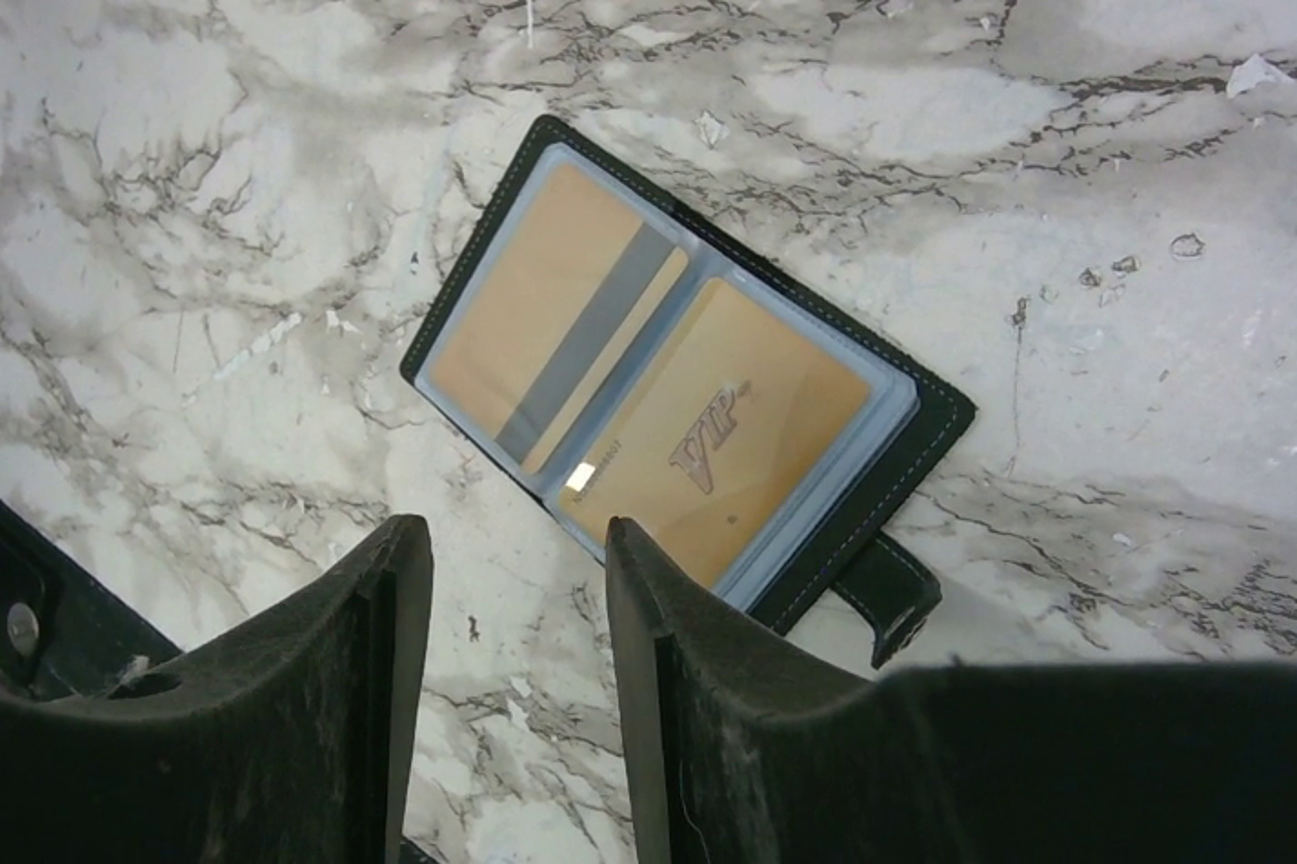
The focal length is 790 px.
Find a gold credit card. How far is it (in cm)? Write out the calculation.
Pixel: (744, 401)
Opposite edges: (631, 390), (784, 498)
Size in the image = sqrt((784 - 631)^2 + (498 - 390)^2) = 187 px
Physical size ≈ 5.4 cm
Distance from the camera = focal length * physical size / size in the image = 790 * 5.4 / 187 = 22.8 cm
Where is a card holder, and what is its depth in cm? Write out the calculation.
Pixel: (593, 259)
Opposite edges: (461, 258), (933, 577)
Size in the image = sqrt((933 - 461)^2 + (577 - 258)^2) = 570 px
Physical size ≈ 17.4 cm
Distance from the camera = focal length * physical size / size in the image = 790 * 17.4 / 570 = 24.1 cm
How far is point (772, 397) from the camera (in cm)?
21.6
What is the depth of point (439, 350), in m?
0.272
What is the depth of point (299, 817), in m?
0.072
